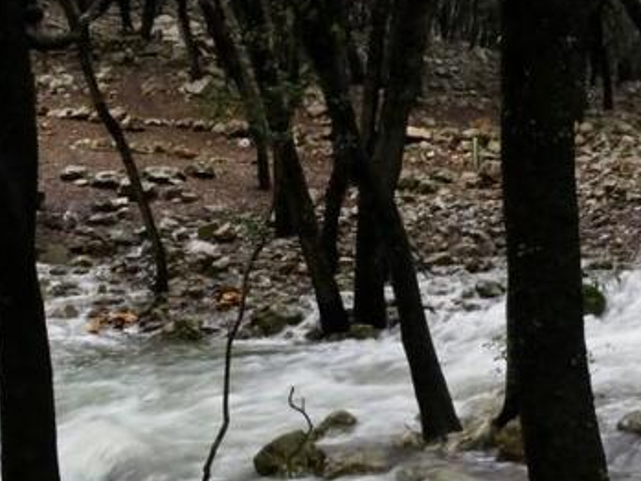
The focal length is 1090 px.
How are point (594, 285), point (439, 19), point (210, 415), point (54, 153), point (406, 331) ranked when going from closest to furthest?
point (406, 331), point (210, 415), point (594, 285), point (54, 153), point (439, 19)

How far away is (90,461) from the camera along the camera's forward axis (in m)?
7.76

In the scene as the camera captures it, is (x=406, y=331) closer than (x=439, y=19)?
Yes

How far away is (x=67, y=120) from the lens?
2216cm

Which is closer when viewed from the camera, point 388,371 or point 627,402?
point 627,402

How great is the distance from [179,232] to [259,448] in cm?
799

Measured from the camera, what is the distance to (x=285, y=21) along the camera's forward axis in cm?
1034

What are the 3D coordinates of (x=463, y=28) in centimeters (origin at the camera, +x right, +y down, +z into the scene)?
(475, -699, 3610)

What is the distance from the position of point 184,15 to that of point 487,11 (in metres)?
14.1

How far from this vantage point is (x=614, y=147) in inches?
843

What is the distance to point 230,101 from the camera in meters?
8.93

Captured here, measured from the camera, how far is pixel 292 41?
33.5 ft

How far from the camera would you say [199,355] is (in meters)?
11.4

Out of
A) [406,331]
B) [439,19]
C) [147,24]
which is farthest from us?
[439,19]

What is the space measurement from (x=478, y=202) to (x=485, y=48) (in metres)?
17.4

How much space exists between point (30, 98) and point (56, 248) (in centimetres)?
1006

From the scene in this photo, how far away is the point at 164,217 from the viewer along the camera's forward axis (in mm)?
16291

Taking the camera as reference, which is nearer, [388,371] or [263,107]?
[263,107]

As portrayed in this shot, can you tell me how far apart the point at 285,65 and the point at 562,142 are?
356 inches

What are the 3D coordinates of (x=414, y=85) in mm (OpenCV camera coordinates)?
(678, -1114, 7862)

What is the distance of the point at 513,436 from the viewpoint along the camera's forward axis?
272 inches

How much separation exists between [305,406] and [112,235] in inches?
277

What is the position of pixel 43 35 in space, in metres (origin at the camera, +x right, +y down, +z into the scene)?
(-1.26, -0.93, 5.06)
